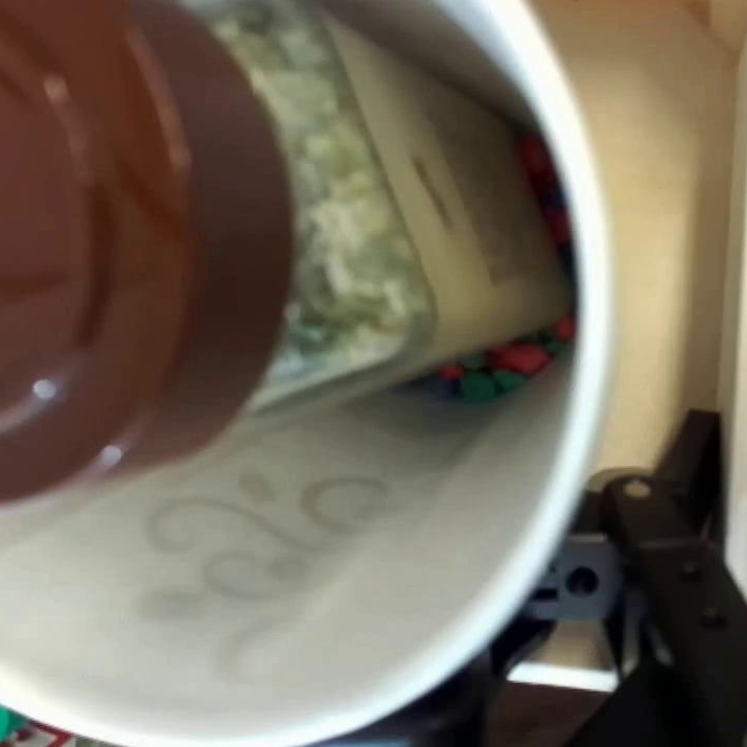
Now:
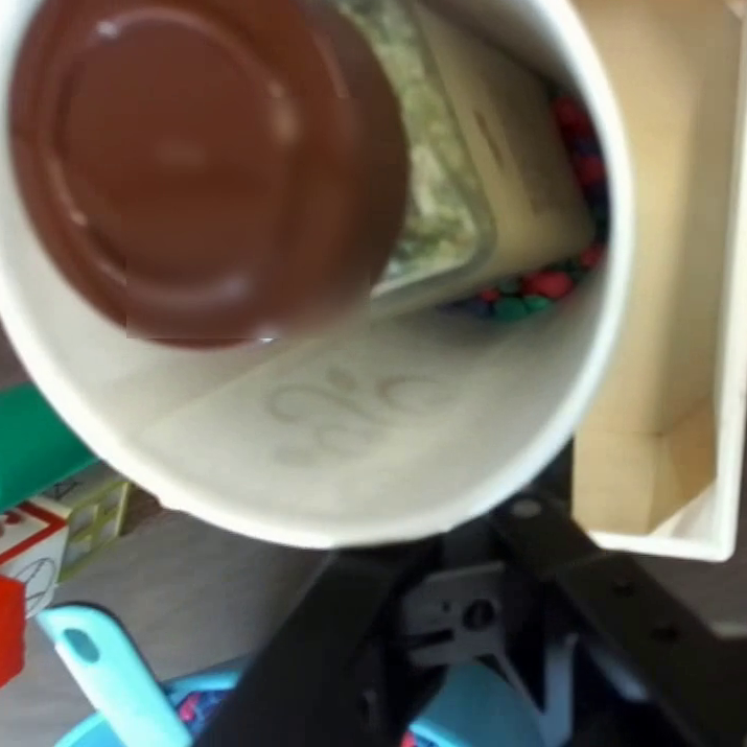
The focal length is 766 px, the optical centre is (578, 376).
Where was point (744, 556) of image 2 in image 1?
hidden
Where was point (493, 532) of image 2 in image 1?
on the gripper
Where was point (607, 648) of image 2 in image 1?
on the gripper
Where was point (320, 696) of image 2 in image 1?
on the gripper
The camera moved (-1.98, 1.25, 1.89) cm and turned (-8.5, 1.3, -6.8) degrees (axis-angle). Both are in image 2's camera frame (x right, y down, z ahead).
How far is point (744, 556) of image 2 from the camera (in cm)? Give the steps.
Same point in image 1: hidden, so can't triangulate
Depth ≈ 22.8 cm
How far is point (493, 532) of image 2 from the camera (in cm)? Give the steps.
Same point in image 1: it moves with the camera, so can't triangulate
Depth ≈ 11.8 cm
